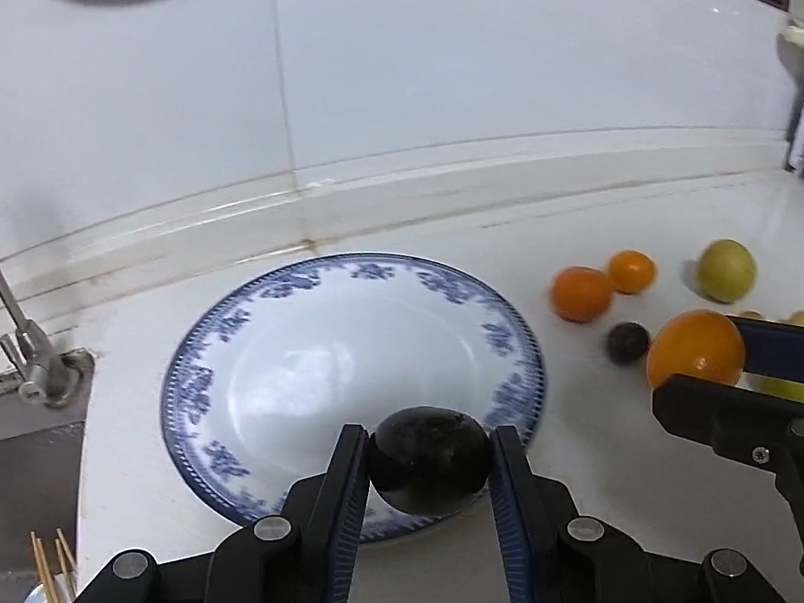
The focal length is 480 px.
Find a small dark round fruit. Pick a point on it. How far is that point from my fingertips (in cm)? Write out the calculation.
Where the fingertips would meet: at (426, 440), depth ≈ 13.1 cm
Small dark round fruit: at (426, 454), depth ≈ 10.7 cm
Ahead = object depth − fingertip depth = 10.7 − 13.1 = -2.4 cm
Right of the fingertips ≈ 0.0 cm
Down from the fingertips ≈ -0.3 cm
Total distance = √(ahead² + right² + down²) = √((-2.4)² + 0.0² + (-0.3)²) = 2.4 cm
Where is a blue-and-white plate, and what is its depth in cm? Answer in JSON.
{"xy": [322, 345], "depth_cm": 29.1}
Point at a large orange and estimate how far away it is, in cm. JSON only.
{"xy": [701, 345], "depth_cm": 13.2}
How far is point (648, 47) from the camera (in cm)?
38.6
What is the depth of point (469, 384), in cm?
26.5
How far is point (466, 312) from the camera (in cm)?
30.5
